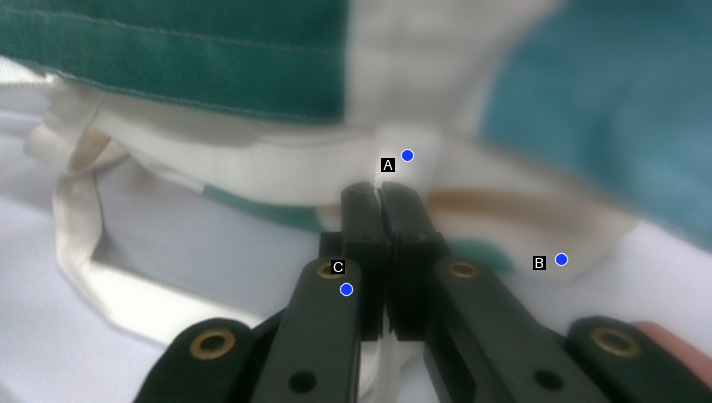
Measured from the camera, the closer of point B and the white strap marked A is the white strap marked A.
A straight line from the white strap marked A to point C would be 89 mm long.
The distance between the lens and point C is 65 mm.
